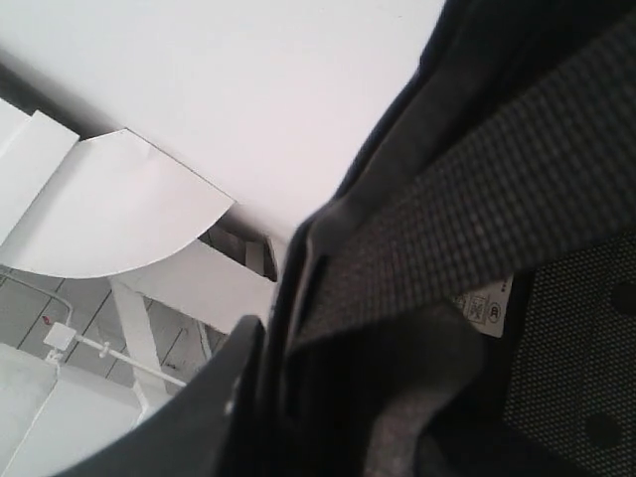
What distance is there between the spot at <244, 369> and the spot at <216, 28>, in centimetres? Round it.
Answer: I get 88 centimetres.
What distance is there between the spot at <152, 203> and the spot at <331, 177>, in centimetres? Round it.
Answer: I get 93 centimetres.
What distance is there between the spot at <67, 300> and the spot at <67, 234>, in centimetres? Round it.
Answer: I get 51 centimetres.
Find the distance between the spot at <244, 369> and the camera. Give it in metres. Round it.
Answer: It's roughly 0.09 metres from the lens.
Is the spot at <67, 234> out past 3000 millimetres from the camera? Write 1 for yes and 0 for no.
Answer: 0
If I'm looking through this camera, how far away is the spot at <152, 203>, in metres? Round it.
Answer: 1.88 metres.
